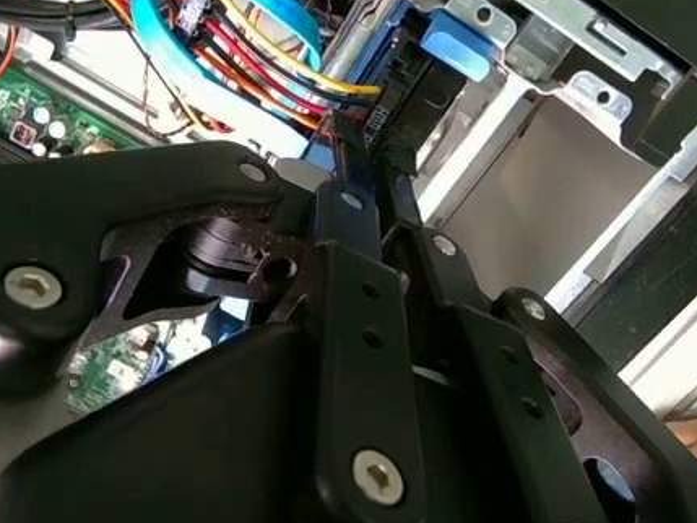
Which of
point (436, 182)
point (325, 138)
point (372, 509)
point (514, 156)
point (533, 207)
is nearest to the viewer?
point (372, 509)

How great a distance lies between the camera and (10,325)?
0.07 metres

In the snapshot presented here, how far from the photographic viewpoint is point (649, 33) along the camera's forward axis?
137mm

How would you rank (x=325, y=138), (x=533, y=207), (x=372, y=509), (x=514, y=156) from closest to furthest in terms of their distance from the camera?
(x=372, y=509) → (x=325, y=138) → (x=533, y=207) → (x=514, y=156)

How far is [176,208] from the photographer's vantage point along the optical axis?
0.308 feet

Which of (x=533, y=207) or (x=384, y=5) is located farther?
(x=533, y=207)

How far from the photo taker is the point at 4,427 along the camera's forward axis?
0.217ft

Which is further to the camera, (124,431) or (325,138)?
(325,138)

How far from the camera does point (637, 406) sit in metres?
0.11

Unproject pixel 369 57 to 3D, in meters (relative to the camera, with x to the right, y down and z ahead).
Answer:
(0.006, -0.053, 0.164)

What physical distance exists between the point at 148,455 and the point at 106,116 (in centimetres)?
28.4

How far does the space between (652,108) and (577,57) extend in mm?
21

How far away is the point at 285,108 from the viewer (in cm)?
15.3

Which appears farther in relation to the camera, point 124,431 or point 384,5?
point 384,5

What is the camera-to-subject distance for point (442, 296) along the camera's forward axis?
0.11 metres

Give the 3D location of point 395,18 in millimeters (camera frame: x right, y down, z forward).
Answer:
(12, -62, 160)

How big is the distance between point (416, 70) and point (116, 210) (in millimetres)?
99

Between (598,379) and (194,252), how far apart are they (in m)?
0.07

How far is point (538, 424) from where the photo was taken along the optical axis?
0.09m

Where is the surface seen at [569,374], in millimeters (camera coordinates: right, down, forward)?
(37, 19, 112)

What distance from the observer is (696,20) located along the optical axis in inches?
5.29

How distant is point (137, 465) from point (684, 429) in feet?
1.32

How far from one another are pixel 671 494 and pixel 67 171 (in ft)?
0.31
